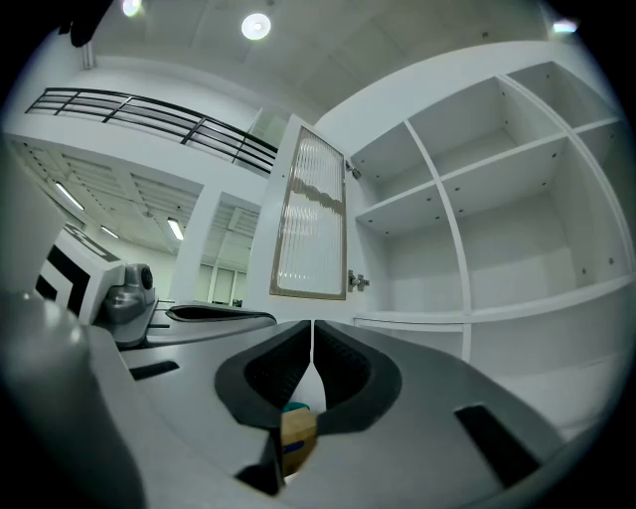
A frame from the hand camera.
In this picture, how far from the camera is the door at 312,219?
About 38 cm.
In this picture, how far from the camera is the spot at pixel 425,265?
About 46 cm.
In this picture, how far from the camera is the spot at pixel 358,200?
About 54 cm.
